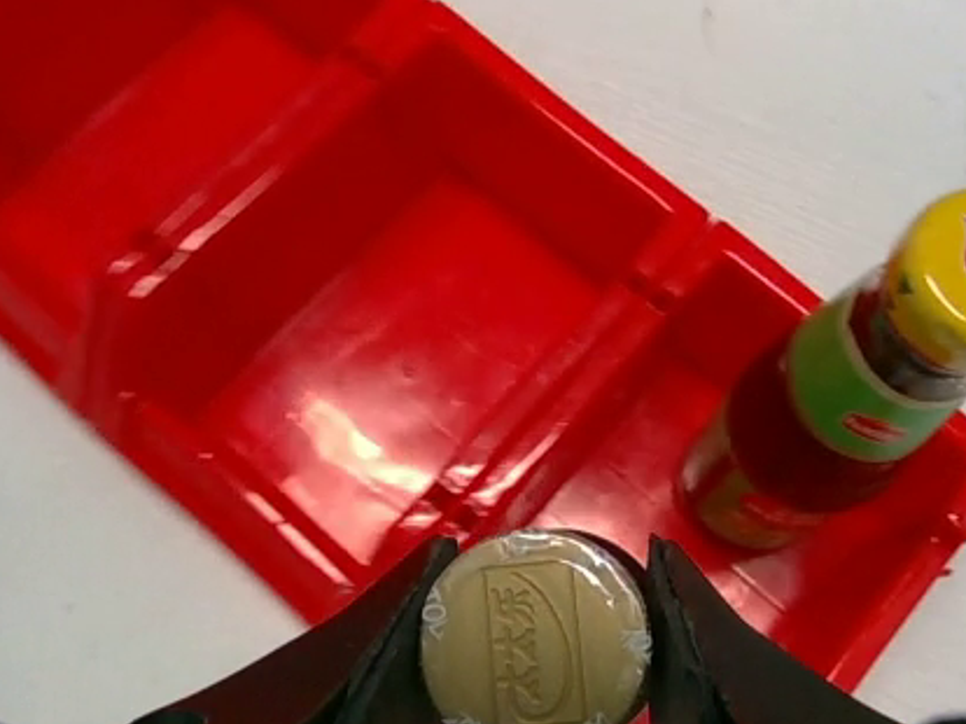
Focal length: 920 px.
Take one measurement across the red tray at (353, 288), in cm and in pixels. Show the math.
Physical span ≈ 17.7 cm
Edge pixels: (222, 534), (559, 101)
Apparent span = √((559 − 222)² + (534 − 101)²) = 549 px
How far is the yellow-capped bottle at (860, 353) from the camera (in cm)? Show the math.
Physical span ≈ 3.7 cm
Edge pixels: (822, 308), (930, 433)
Apparent span = √((930 − 822)² + (433 − 308)²) = 165 px
Distance from the camera = focal length × physical span ÷ apparent span = 920 × 3.7 ÷ 165 = 20.6 cm
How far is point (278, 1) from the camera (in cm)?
35.3
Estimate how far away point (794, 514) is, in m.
0.264
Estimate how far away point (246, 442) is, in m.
0.335
